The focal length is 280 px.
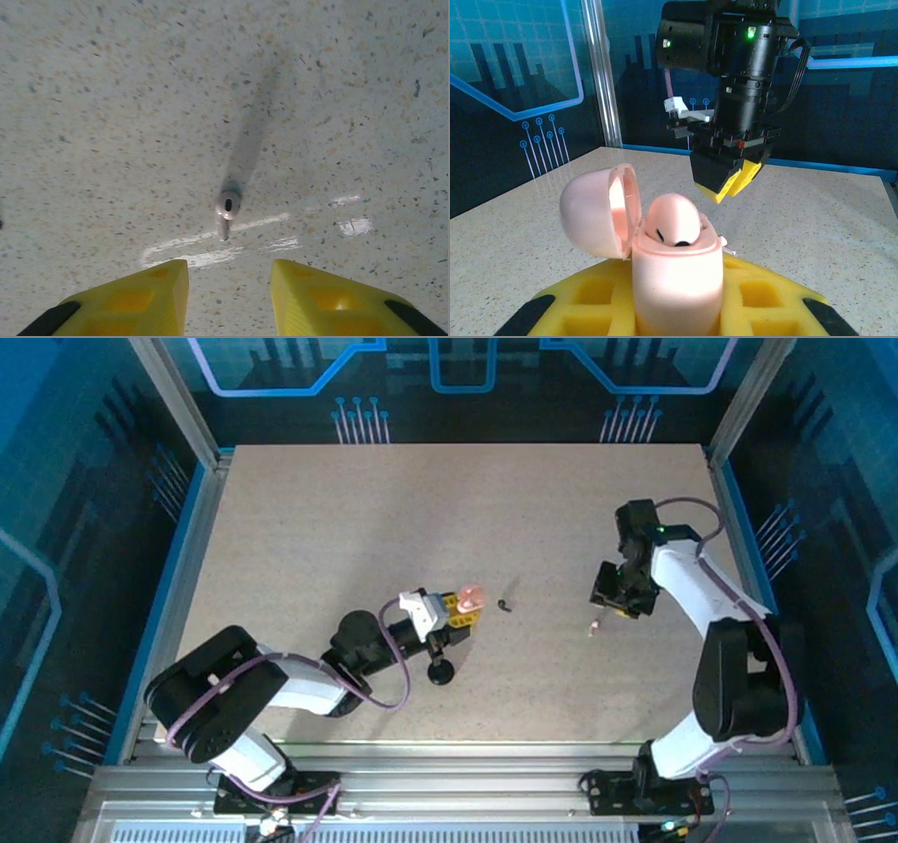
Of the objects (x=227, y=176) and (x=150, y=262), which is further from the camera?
(x=150, y=262)

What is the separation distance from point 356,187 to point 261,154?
0.176ft

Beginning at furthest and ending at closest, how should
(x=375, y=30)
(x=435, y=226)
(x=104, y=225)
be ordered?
(x=104, y=225) → (x=435, y=226) → (x=375, y=30)

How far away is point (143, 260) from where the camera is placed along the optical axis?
0.18 metres

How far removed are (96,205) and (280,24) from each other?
14.9 centimetres

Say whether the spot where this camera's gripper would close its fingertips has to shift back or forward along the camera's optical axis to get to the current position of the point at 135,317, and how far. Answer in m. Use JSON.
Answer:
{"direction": "back", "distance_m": 0.035}

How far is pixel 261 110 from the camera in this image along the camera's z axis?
0.14m

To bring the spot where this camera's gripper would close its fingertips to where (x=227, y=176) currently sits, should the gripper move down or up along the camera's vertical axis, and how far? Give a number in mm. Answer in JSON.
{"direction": "up", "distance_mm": 32}

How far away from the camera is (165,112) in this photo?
0.15 m

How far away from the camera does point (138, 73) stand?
14.4 centimetres

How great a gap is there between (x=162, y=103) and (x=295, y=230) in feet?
0.34

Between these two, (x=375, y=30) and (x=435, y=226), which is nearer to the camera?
(x=375, y=30)

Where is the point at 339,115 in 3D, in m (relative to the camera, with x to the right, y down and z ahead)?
(0.058, -0.028, 0.137)

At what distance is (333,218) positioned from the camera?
15.5 cm

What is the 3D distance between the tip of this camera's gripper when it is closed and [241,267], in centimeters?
8.6

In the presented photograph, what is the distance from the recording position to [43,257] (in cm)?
19.5

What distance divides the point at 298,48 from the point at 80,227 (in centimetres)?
17.1

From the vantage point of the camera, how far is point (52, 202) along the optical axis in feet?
0.59

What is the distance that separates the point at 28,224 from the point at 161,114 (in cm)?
12.7

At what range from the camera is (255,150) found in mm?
149

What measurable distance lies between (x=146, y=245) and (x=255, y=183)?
8.4 centimetres

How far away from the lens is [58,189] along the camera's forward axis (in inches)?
6.87

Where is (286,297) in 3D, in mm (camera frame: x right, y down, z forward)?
(16, 33, 71)

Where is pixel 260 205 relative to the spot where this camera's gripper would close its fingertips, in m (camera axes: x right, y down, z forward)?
(0.019, -0.015, 0.065)

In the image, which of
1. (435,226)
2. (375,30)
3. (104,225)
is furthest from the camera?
(104,225)

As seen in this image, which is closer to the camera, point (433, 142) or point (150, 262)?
point (433, 142)

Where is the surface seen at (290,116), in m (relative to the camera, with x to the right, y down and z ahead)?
(0.033, -0.028, 0.140)
